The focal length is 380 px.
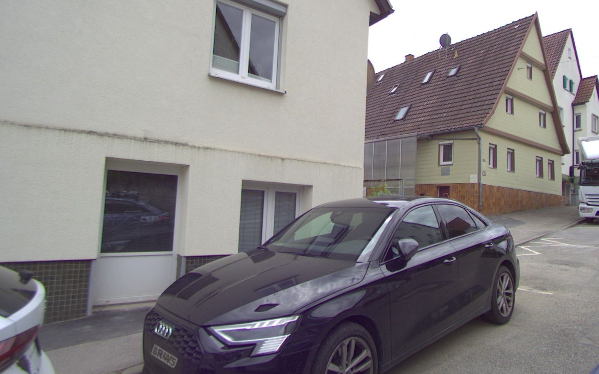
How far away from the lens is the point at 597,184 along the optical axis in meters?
14.0

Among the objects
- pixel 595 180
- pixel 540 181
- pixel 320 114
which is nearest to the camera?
pixel 320 114

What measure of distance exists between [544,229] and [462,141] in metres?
6.81

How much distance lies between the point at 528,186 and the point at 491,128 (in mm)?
4626

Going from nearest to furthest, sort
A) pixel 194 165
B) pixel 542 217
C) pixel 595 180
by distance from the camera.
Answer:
pixel 194 165
pixel 595 180
pixel 542 217

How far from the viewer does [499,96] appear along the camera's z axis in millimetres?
17467

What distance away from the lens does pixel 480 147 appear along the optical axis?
1722 centimetres

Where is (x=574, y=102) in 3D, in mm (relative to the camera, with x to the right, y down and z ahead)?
(21773, -6438, 28862)

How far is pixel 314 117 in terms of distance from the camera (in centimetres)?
627

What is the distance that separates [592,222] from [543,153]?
24.7 feet

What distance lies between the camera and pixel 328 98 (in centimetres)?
641

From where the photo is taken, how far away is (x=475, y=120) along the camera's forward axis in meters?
17.4

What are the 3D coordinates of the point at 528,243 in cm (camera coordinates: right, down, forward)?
(589, 141, 952)

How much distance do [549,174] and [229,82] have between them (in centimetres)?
2199

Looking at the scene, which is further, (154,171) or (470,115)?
(470,115)

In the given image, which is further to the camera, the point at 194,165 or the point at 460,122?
the point at 460,122

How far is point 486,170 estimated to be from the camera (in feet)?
57.1

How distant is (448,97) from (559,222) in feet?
29.3

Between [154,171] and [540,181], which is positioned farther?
[540,181]

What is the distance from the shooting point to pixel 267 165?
5704 mm

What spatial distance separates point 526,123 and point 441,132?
5.05m

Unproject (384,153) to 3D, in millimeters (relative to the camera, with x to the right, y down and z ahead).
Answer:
(4626, -1776, 20312)

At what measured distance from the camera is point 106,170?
485cm
